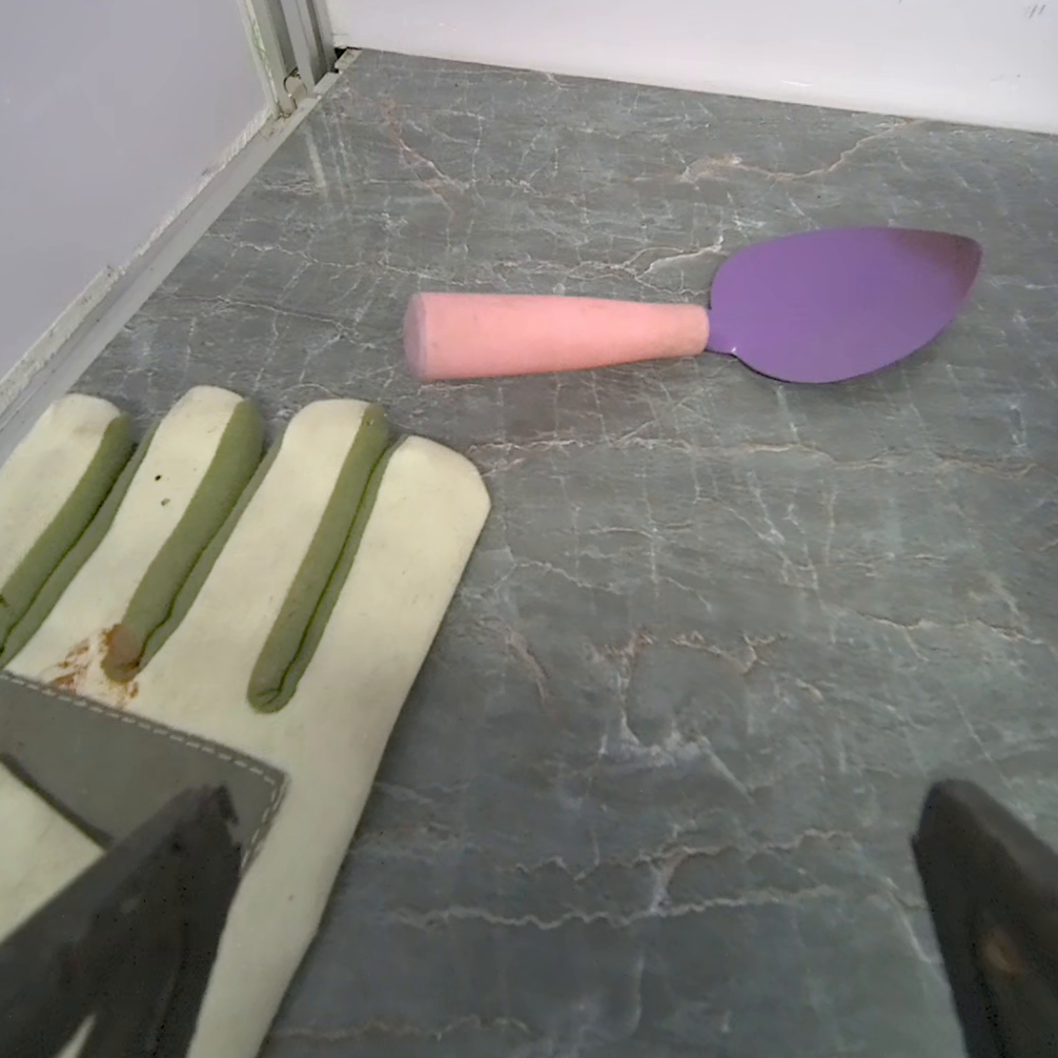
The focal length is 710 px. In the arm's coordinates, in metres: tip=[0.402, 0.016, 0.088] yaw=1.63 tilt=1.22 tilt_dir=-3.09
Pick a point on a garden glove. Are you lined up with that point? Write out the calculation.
Garden glove: pixel (199, 612)
Going straight down, the gripper lands at: (555, 937)
Error right in the picture ≈ -0.094 m
Error up in the picture ≈ 0.066 m
Picture right, in the arm's axes = (cos(yaw), sin(yaw)) = (cos(1.63), sin(1.63)) = (-0.059, 0.998)
Picture up, in the arm's axes = (-sin(yaw), cos(yaw)) = (-0.998, -0.059)
Move = error right × picture right + error up × picture up = -0.094 × (-0.059, 0.998) + 0.066 × (-0.998, -0.059) = (-0.060, -0.098) m
Goal = tip + move = (0.402, 0.016) + (-0.060, -0.098) = (0.342, -0.082) m
Distance to move = √((-0.060)² + (-0.098)²) = 0.115 m
Lined up (within 0.02 m)? 0.115 ≥ 0.02, so no
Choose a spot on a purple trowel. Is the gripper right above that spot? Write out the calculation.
Purple trowel: pixel (691, 327)
Going straight down, the gripper lands at: (555, 937)
Error right in the picture ≈ 0.047 m
Error up in the picture ≈ 0.164 m
Picture right, in the arm's axes = (cos(yaw), sin(yaw)) = (cos(1.63), sin(1.63)) = (-0.059, 0.998)
Picture up, in the arm's axes = (-sin(yaw), cos(yaw)) = (-0.998, -0.059)
Move = error right × picture right + error up × picture up = 0.047 × (-0.059, 0.998) + 0.164 × (-0.998, -0.059) = (-0.166, 0.037) m
Goal = tip + move = (0.402, 0.016) + (-0.166, 0.037) = (0.236, 0.053) m
Distance to move = √((-0.166)² + 0.037²) = 0.170 m
Lined up (within 0.02 m)? 0.170 ≥ 0.02, so no
